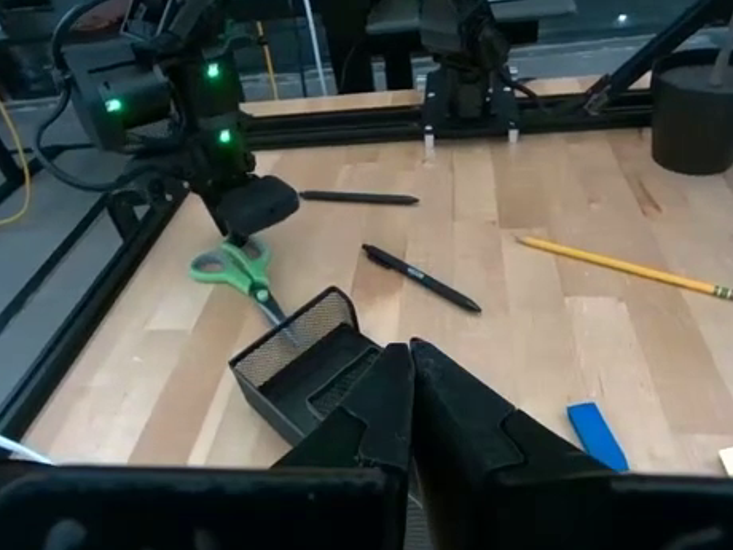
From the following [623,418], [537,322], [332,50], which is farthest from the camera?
[332,50]

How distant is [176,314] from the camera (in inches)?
19.44

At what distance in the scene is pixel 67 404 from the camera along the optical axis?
426 millimetres

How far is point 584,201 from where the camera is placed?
1.805ft

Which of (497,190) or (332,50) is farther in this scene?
(332,50)

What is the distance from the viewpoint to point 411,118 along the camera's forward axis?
717mm

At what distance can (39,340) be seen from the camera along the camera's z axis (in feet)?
5.895

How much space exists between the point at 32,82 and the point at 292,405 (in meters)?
3.978

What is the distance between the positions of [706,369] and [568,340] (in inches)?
3.80

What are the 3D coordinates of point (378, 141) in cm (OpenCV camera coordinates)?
(1.6, -18.4, 71.1)

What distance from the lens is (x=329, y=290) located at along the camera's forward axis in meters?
0.418

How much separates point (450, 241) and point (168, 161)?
277 mm

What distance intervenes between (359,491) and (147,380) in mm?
449

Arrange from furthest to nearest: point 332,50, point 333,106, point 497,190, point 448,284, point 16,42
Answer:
point 16,42, point 332,50, point 333,106, point 497,190, point 448,284

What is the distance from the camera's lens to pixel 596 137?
64.6 cm

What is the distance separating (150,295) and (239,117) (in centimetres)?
20.6

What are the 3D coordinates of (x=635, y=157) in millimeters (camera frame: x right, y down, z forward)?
(314, -138, 603)

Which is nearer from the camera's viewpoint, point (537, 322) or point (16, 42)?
point (537, 322)

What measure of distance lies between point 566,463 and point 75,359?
50.1 centimetres

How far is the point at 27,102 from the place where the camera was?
347.4 cm

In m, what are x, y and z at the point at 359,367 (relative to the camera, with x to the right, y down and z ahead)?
(-0.006, 0.073, 0.410)

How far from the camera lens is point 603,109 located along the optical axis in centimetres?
65.6

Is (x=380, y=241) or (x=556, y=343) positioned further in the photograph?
(x=380, y=241)
